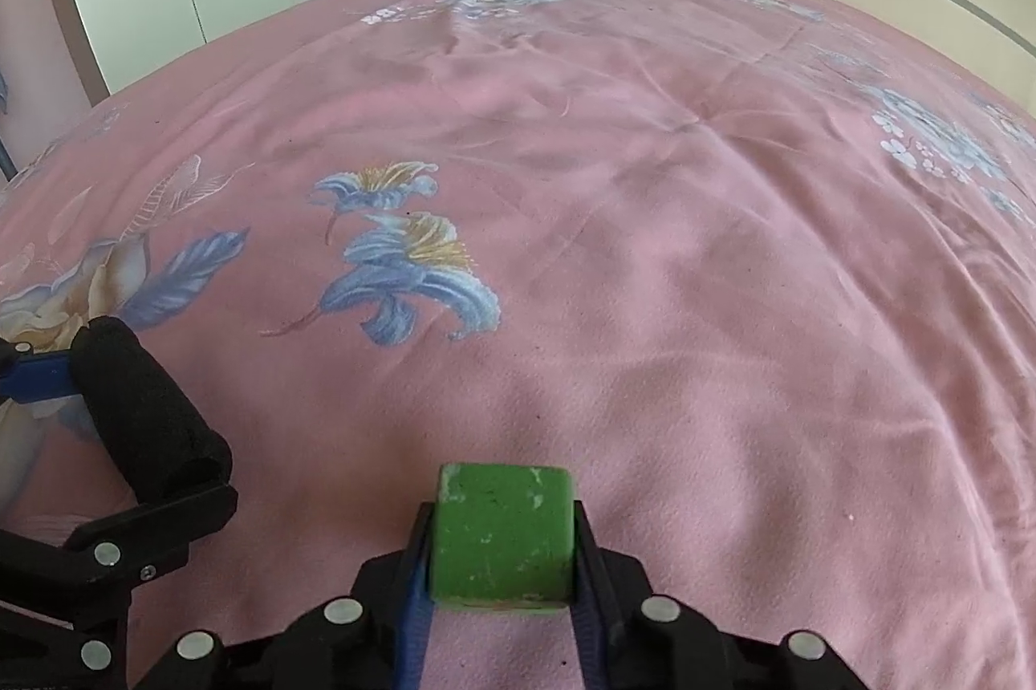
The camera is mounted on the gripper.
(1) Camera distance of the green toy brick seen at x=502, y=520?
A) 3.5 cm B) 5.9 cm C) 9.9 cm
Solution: C)
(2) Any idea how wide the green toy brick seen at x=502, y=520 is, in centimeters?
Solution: 2.9 cm.
